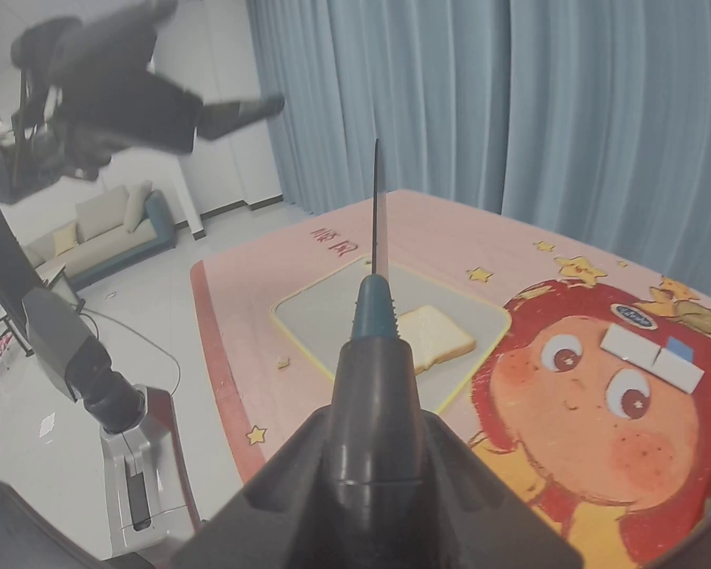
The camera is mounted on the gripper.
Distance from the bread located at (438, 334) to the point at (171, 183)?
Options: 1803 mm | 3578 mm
3578 mm
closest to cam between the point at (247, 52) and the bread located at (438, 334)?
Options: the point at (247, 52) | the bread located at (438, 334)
the bread located at (438, 334)
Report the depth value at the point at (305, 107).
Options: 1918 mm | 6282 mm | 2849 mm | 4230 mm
1918 mm
